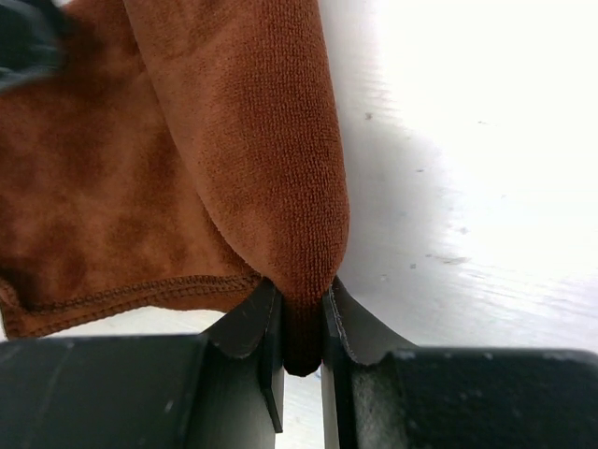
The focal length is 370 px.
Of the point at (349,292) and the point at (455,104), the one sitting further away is the point at (349,292).
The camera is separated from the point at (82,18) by 16.5 centimeters.
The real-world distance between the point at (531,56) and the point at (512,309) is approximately 10.2 centimeters.
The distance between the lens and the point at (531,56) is 13.6 centimeters.
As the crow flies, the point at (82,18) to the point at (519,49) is 18.6 centimeters.
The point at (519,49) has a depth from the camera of 13.6 centimeters.
